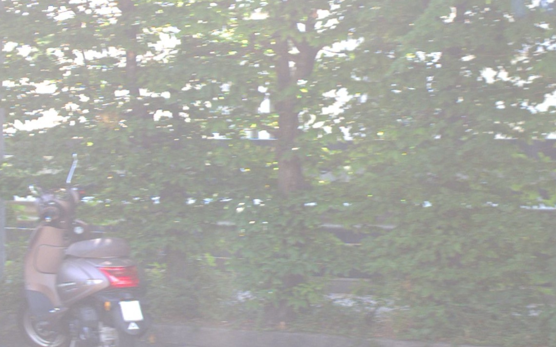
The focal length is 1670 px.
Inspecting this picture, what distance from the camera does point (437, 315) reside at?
10835mm

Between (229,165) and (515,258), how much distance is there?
209cm

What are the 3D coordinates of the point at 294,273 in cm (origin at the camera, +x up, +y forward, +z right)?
(-68, 1150, 11)

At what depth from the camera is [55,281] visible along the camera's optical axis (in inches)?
437

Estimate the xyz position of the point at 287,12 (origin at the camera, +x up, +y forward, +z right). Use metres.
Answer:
(1.05, 11.02, 0.06)

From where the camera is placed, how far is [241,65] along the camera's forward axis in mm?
11400

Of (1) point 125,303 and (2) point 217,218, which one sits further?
(2) point 217,218

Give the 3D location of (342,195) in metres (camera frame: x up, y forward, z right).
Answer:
(-0.15, 11.51, 0.45)

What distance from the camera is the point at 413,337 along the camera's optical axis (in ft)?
36.2

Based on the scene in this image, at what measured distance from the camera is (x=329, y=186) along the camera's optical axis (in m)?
12.3

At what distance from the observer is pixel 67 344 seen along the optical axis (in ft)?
37.2

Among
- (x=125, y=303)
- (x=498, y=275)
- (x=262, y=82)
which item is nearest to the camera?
(x=125, y=303)

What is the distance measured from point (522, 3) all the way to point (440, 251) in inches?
68.7

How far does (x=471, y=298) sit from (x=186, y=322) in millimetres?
2273

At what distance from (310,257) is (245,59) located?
62.7 inches

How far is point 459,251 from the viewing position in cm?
1090

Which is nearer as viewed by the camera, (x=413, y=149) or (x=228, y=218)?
(x=413, y=149)

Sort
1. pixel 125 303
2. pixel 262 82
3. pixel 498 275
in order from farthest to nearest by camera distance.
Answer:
pixel 262 82 > pixel 498 275 > pixel 125 303

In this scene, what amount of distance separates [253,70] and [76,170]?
174 cm

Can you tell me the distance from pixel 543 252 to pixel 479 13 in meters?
1.79

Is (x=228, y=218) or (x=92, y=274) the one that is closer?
(x=92, y=274)

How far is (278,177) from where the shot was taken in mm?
12129

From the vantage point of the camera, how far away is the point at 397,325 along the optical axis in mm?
11726
